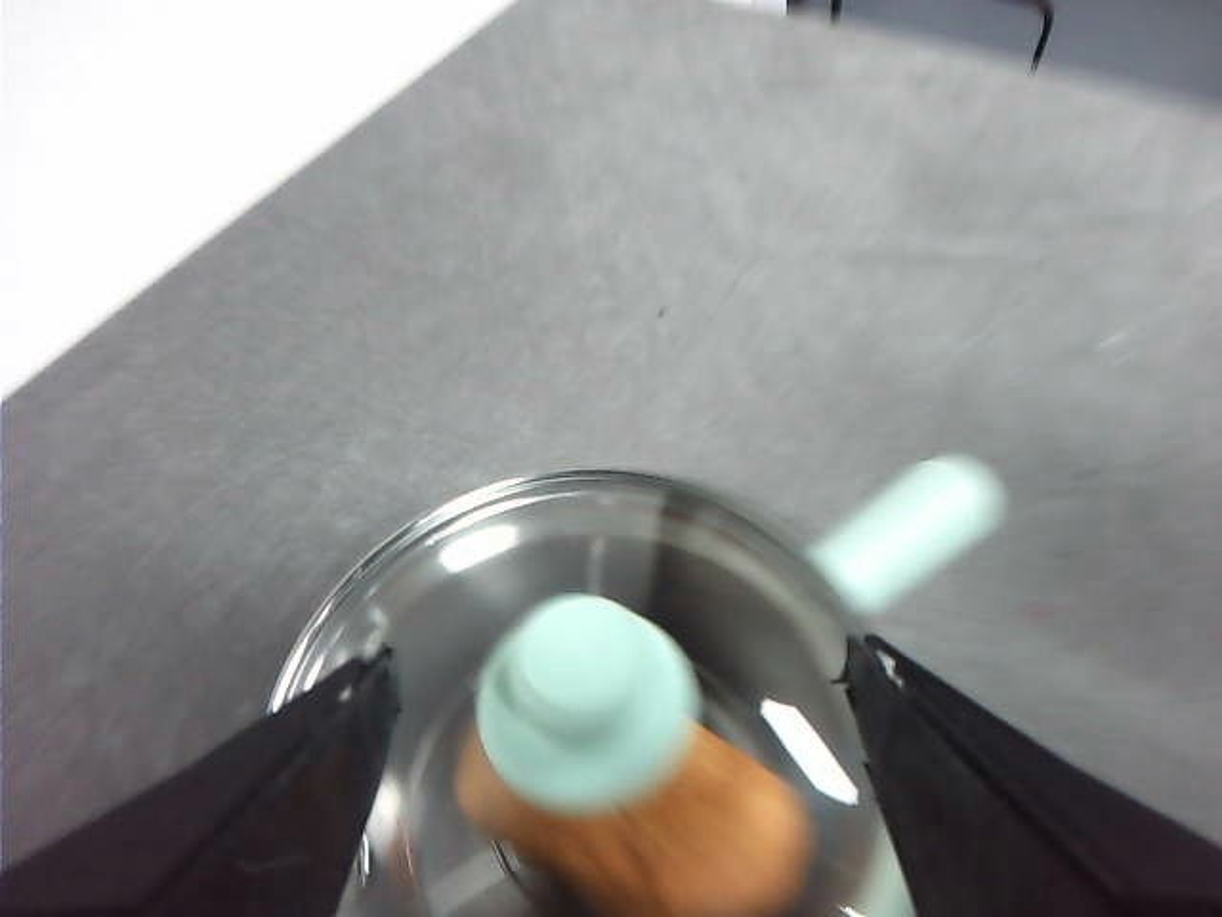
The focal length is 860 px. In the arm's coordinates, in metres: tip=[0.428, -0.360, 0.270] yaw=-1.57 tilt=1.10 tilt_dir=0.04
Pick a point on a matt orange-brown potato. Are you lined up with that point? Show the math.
Matt orange-brown potato: pixel (661, 830)
Where the gripper would land if lowered straight down: (669, 898)
Gap right in the picture ~ -0.001 m
Gap up in the picture ~ 0.014 m
Picture right, in the arm's axes = (cos(yaw), sin(yaw)) = (cos(-1.57), sin(-1.57)) = (0.001, -1.000)
Picture up, in the arm's axes = (-sin(yaw), cos(yaw)) = (1.000, 0.001)
Move = gap right * picture right + gap up * picture up = -0.001 * (0.001, -1.000) + 0.014 * (1.000, 0.001) = (0.014, 0.001) m
Target = tip + move = (0.428, -0.360) + (0.014, 0.001) = (0.442, -0.359) m
Length of the move = sqrt(0.014**2 + 0.001**2) = 0.014 m
Lined up (within 0.02 m)? 0.014 < 0.02, so yes
